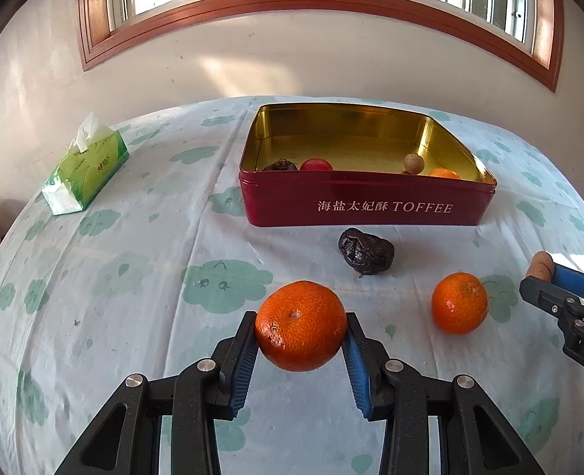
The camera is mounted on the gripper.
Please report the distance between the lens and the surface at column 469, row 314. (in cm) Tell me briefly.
Looks like 11.4 centimeters.
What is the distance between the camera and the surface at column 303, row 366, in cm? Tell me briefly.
Around 9.2 centimeters.
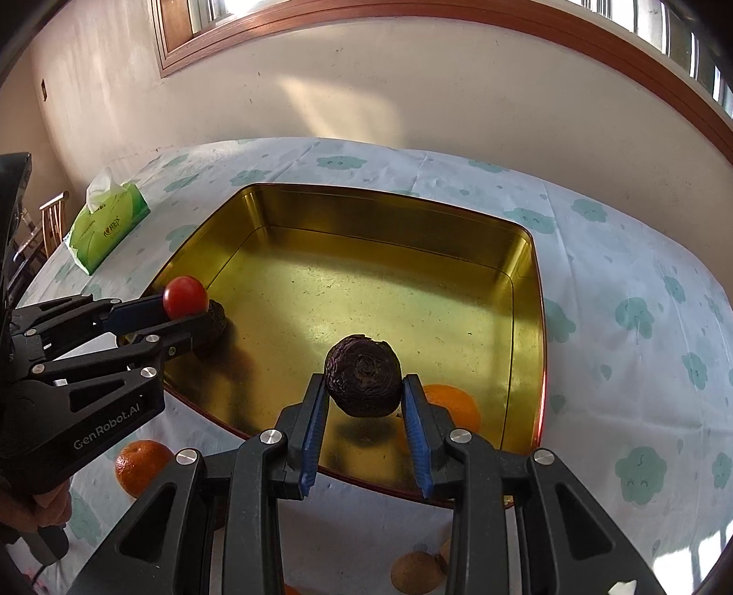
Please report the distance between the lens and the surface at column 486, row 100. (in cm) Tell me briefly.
Looks like 35.4 centimeters.
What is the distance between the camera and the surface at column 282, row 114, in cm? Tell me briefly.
Around 50.8 centimeters.
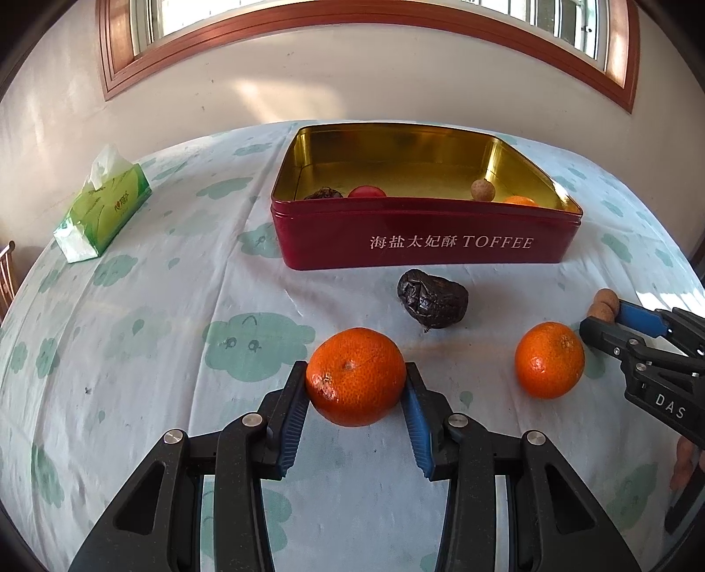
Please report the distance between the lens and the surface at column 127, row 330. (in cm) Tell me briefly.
Looks like 14.5 centimeters.
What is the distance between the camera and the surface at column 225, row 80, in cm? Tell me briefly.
Around 42.0 centimeters.
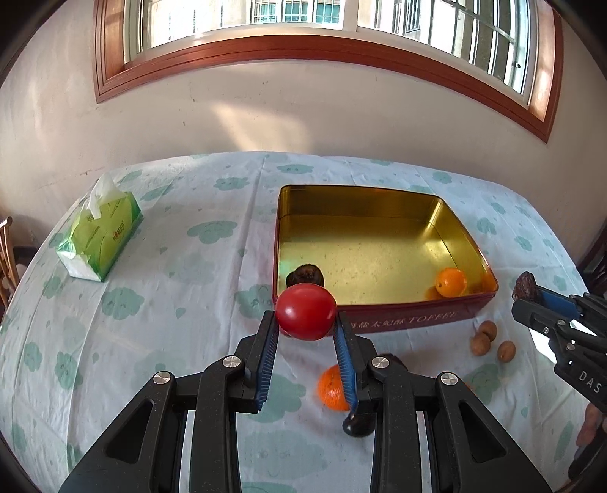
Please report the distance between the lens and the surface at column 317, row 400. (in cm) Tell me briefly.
Looks like 16.2 centimeters.
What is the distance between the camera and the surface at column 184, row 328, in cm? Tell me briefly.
Around 19.7 centimeters.
